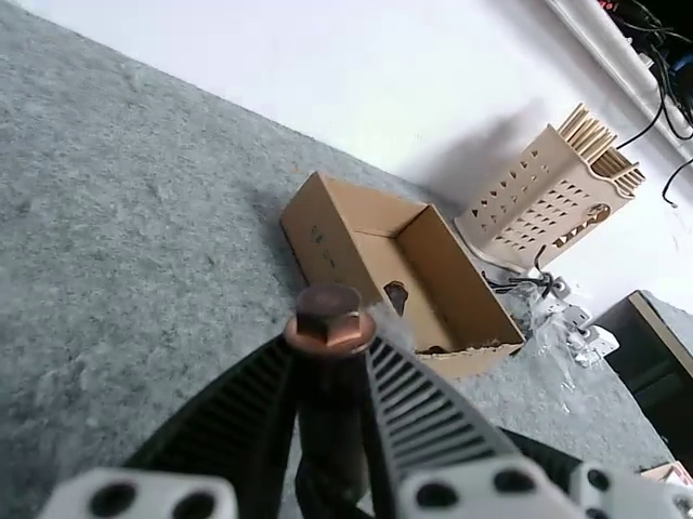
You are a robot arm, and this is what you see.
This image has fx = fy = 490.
(1) Which has the lower depth value, the spot at pixel x=643, y=151 or the spot at pixel x=36, y=156?
Solution: spot at pixel x=36, y=156
(2) Which has the lower depth value, the spot at pixel x=201, y=470 or the spot at pixel x=18, y=377?
Solution: spot at pixel x=201, y=470
(3) Which has the lower depth value, the spot at pixel x=498, y=234 or the spot at pixel x=2, y=298?
Solution: spot at pixel x=2, y=298
